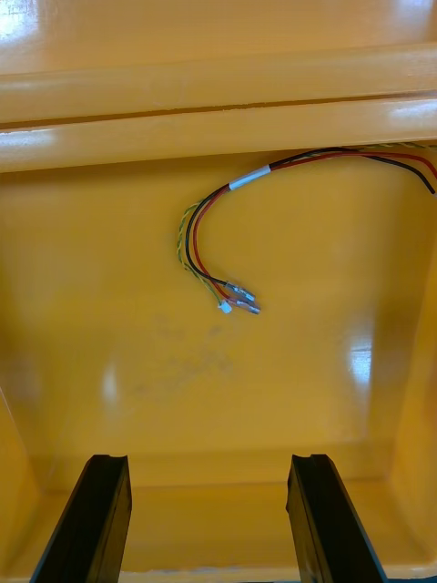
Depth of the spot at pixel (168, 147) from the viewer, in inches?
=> Approx. 5.3 inches
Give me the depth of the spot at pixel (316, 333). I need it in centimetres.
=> Approx. 24.7 centimetres
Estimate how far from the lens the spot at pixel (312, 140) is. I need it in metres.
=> Approx. 0.135 metres
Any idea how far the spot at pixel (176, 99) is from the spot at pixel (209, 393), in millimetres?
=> Approx. 200 millimetres
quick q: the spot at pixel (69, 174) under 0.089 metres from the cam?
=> No
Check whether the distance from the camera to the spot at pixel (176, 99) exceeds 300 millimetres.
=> No
